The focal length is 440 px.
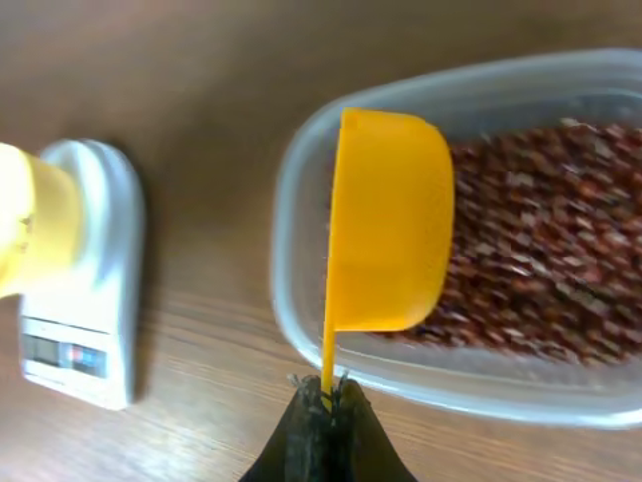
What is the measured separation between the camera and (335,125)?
0.19 metres

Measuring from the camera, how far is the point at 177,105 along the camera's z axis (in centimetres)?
37.0

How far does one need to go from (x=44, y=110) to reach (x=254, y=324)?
1.304 ft

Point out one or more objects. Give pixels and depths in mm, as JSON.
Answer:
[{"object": "tub", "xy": [500, 362], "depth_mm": 179}, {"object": "yellow scoop", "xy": [387, 221], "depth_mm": 100}]

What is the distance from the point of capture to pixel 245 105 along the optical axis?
0.33m

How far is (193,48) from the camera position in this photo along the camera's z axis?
36.7cm

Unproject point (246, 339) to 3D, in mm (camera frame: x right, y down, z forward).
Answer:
(-50, 67, 299)

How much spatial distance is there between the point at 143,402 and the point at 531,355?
30.1 cm

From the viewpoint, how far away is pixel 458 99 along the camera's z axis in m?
0.16

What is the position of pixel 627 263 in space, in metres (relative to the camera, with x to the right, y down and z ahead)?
(0.108, 0.008, 0.148)

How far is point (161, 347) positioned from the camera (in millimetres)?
346

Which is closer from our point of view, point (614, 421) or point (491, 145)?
point (614, 421)

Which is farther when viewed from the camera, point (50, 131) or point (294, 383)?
point (50, 131)

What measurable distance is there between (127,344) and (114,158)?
0.505 ft

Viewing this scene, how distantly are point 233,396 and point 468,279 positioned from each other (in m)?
0.19

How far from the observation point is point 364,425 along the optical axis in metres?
0.07

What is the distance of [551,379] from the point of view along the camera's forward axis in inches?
6.46

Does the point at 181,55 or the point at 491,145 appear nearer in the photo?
the point at 491,145
